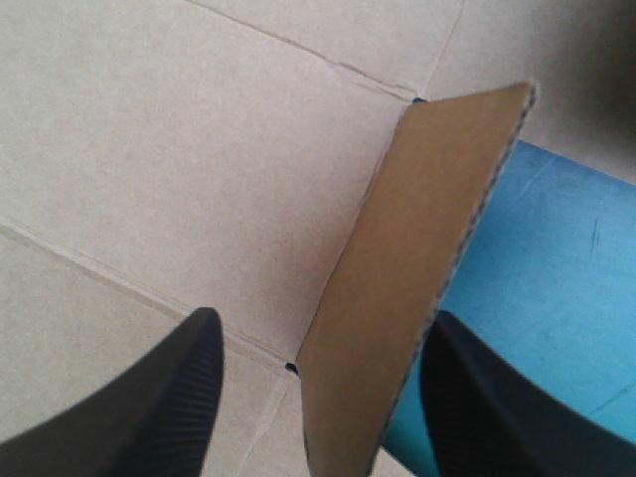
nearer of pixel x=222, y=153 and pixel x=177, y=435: pixel x=177, y=435
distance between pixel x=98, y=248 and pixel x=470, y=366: 15.2 cm
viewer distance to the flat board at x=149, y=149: 17.9 cm
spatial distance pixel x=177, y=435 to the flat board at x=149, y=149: 11.5 cm
